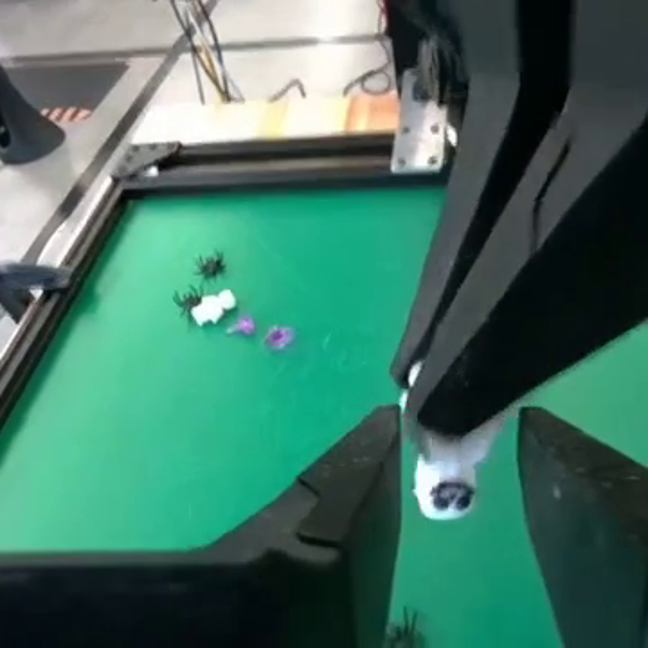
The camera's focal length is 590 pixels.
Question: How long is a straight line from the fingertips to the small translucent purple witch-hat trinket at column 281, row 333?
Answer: approximately 0.374 m

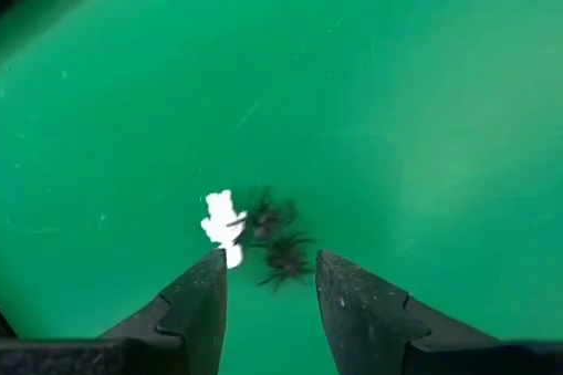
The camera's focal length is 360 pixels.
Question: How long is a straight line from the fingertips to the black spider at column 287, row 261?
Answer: approximately 0.068 m

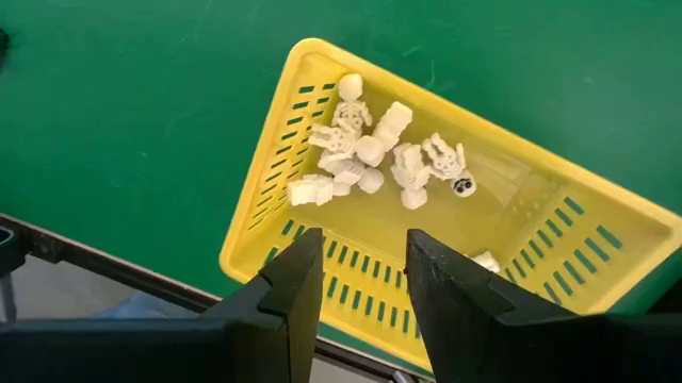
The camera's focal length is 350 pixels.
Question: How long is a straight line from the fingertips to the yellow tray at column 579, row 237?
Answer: approximately 0.107 m

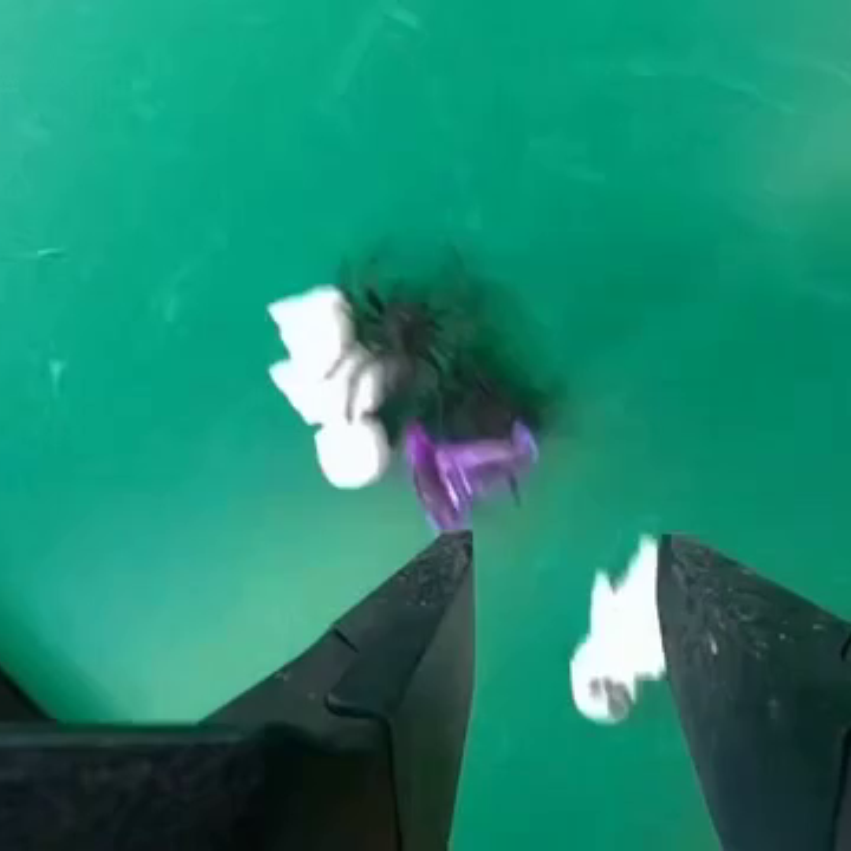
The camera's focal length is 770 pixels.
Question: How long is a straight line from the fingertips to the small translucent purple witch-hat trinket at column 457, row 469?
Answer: approximately 0.039 m

